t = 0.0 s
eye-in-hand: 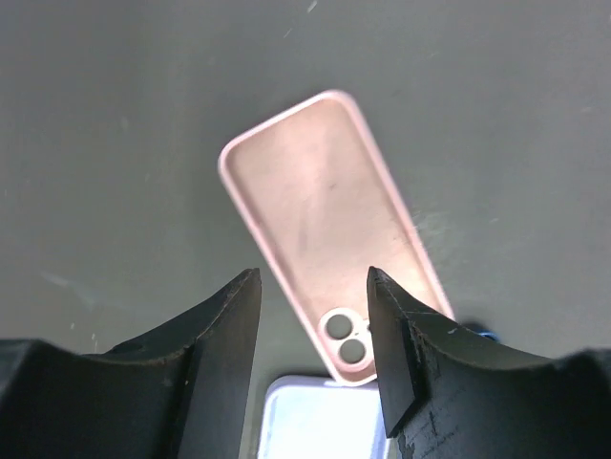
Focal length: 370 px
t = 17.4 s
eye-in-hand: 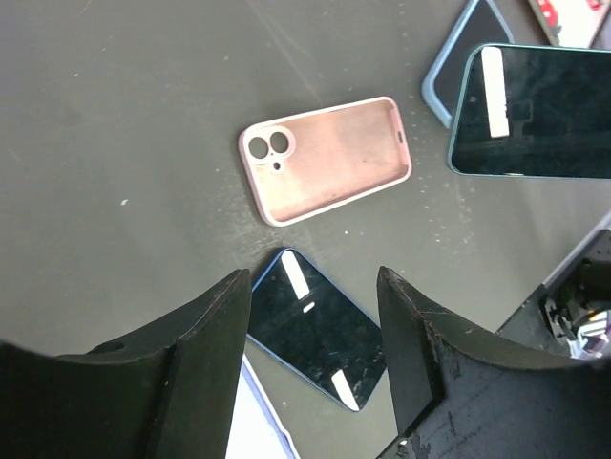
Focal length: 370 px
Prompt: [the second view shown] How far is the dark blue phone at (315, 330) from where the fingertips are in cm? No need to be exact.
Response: 15 centimeters

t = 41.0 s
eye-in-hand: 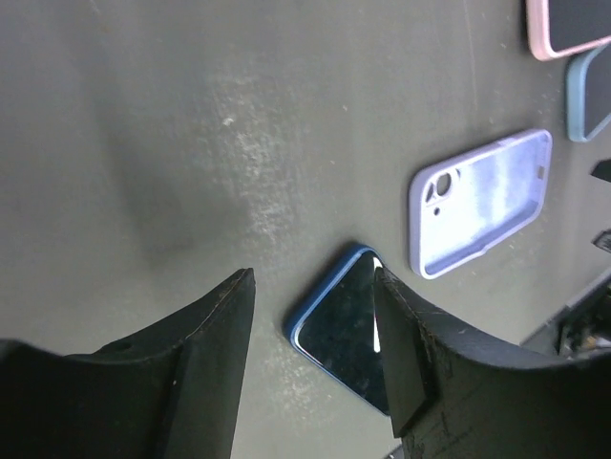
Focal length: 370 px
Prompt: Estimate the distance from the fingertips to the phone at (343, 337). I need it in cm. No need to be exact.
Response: 9 centimeters

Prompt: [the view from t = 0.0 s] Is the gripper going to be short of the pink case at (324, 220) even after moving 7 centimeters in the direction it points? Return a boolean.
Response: false

